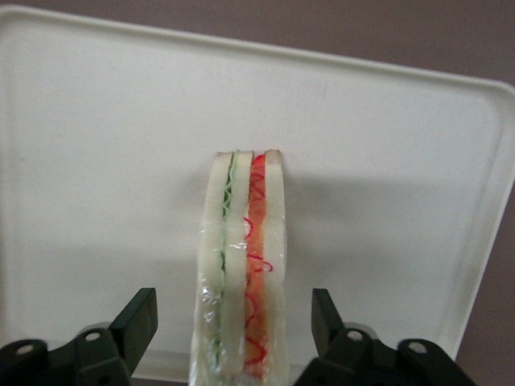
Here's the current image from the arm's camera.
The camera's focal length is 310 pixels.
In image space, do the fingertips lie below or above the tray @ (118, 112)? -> below
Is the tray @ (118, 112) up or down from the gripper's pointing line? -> up
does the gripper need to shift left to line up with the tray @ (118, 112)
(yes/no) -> yes
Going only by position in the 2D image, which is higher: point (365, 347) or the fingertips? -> the fingertips
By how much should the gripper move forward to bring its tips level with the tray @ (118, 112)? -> around 7.1 cm
